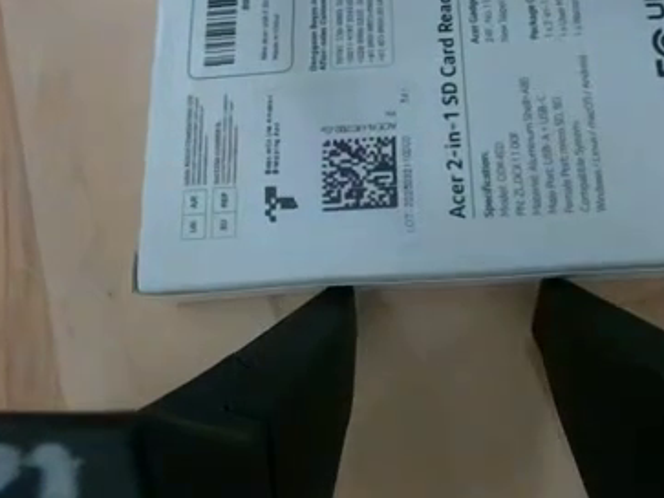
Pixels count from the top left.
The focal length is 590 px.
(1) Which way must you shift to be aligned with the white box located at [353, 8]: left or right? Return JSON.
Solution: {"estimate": "left"}
